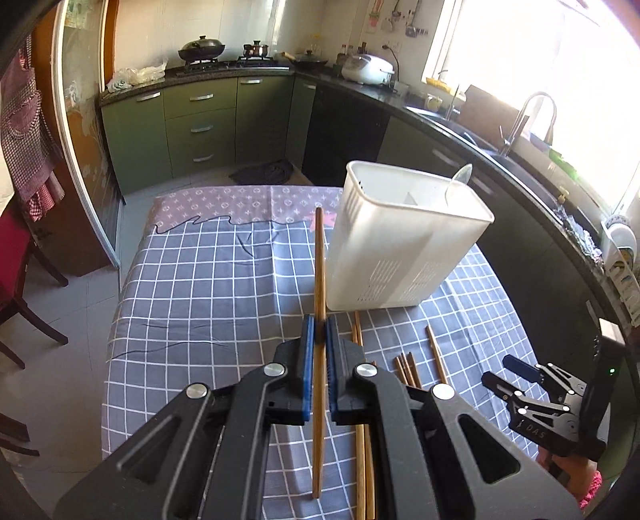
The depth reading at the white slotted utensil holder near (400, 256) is 0.210 m.
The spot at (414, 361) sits 0.250 m from the camera.
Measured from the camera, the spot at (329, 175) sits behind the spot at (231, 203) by 1.046 m.
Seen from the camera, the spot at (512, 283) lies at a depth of 0.664 m.
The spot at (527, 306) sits 0.619 m from the camera.
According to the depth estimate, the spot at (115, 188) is 1.153 m from the camera.
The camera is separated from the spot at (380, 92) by 1.116 m.
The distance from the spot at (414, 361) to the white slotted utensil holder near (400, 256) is 0.130 m.
